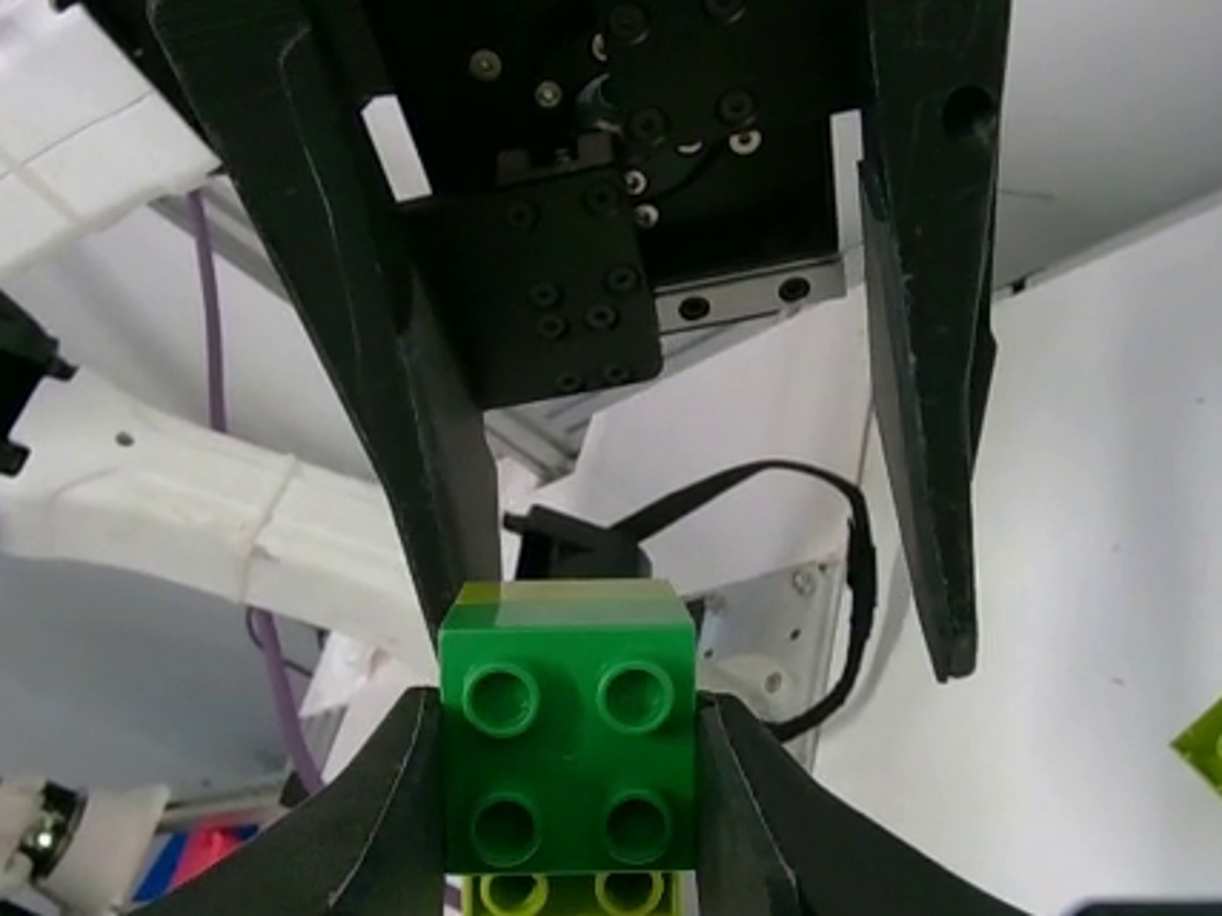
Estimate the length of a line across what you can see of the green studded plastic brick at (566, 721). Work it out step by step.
Physical size ~ 3.9 cm
Edge pixels: (566, 582), (566, 871)
Size in pixels = 871 - 582 = 289 px
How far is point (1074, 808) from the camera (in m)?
0.411
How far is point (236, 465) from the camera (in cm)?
43.5
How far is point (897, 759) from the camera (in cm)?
48.4
